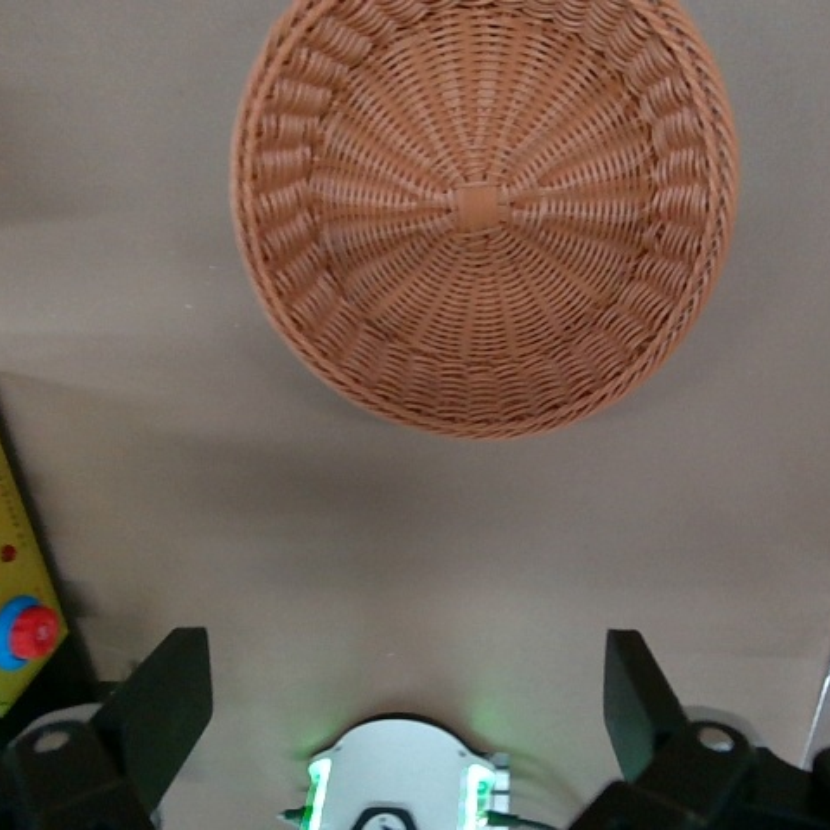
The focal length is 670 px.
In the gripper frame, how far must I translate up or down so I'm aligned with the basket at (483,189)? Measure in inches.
6.1 inches up

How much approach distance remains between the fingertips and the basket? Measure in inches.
11.4 inches

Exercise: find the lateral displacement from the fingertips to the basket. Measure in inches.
1.0 inches right

